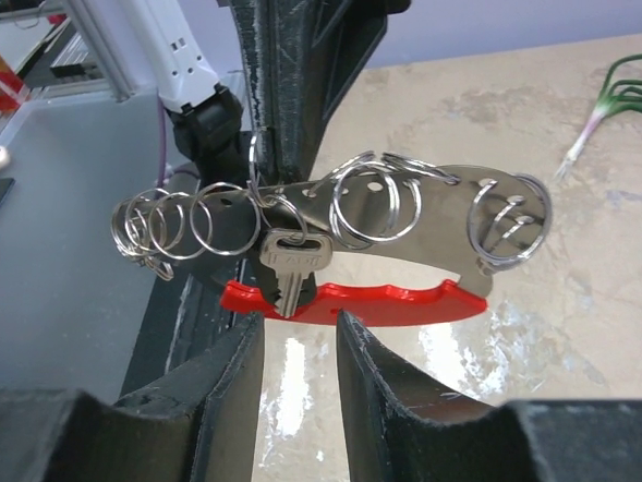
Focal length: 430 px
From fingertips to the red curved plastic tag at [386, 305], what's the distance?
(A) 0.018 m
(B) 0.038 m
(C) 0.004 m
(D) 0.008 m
(B)
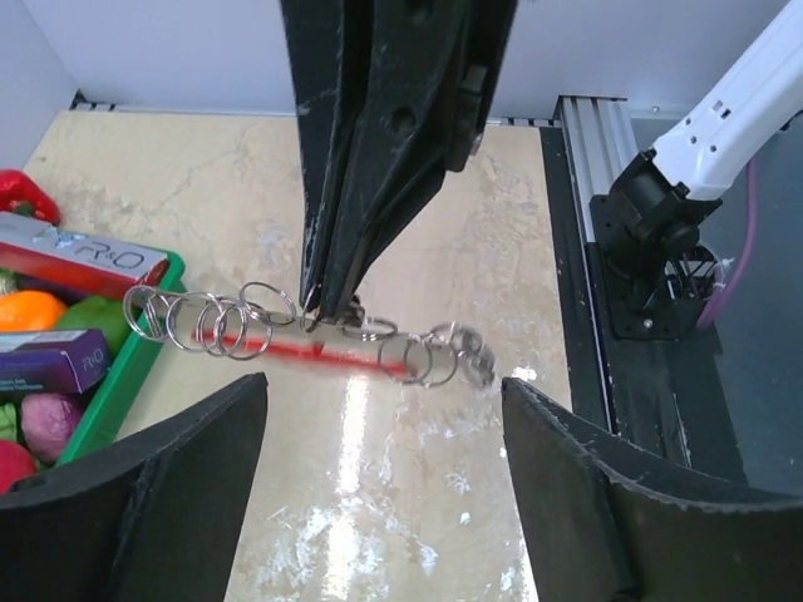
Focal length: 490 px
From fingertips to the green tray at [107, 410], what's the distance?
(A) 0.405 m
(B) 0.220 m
(A)
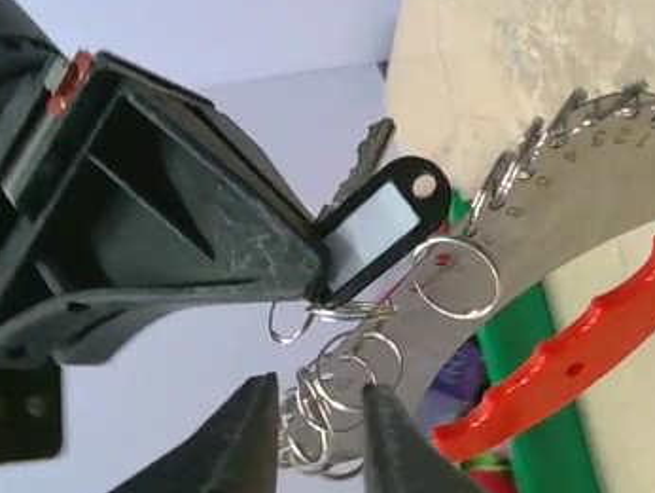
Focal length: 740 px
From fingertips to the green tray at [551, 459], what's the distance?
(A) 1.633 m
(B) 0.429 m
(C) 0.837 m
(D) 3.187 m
(B)
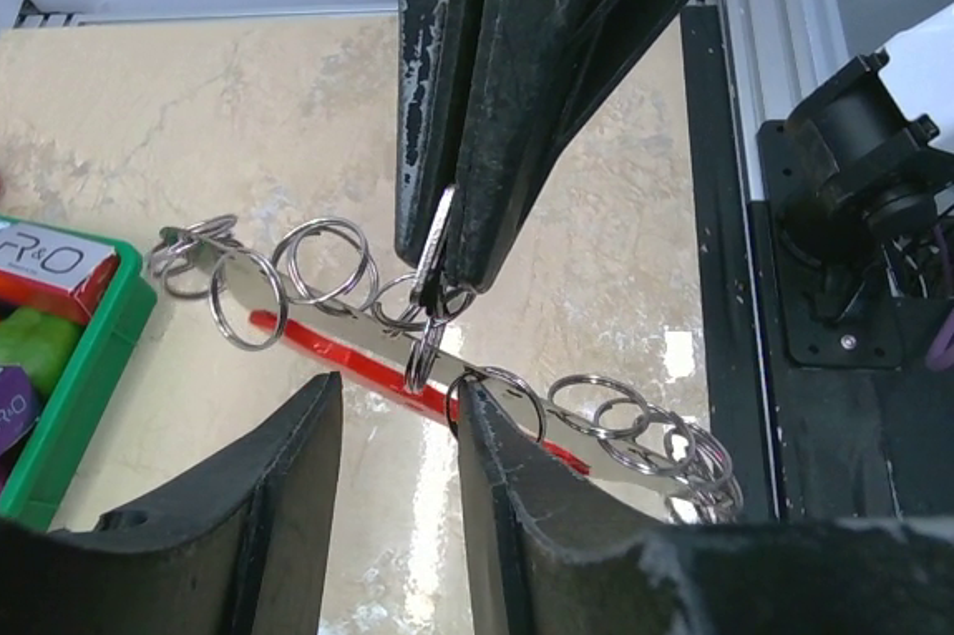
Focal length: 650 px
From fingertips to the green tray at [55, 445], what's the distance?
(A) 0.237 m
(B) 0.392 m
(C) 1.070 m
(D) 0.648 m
(B)
